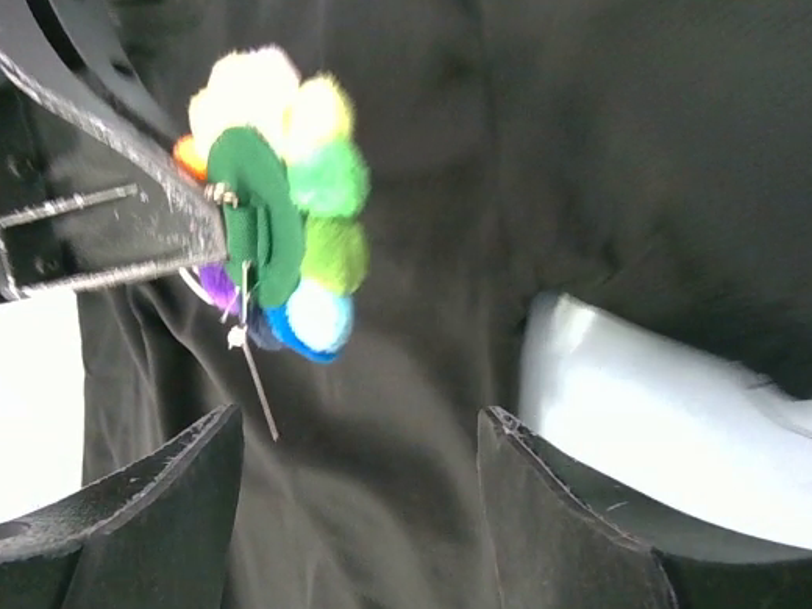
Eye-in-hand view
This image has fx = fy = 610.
Question: Rotating the image by a half turn, which half holds the black garment at (x=561, y=124), left or right?
Answer: Left

Question: In an unaltered print of this photo, which half, right or left, should you tell a friend to check for the part of the black garment at (x=561, y=124)?
Answer: Right

